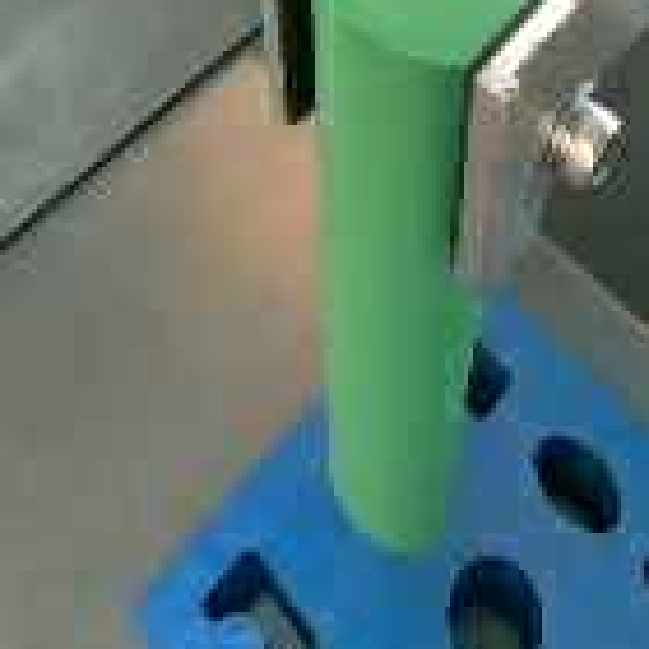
From the viewpoint of this photo, the point at (280,67) is 5.6 inches away.
From the viewpoint of this photo, the point at (484,192) is 4.8 inches away.
From the viewpoint of this photo, the point at (275,447) is 14.6 inches away.
From the viewpoint of this photo, the point at (493,113) is 4.4 inches away.
From the viewpoint of this photo, the point at (354,391) is 6.9 inches away.
From the viewpoint of this photo, the point at (294,317) is 18.3 inches away.
The point at (25,447) sits 17.3 inches from the camera.
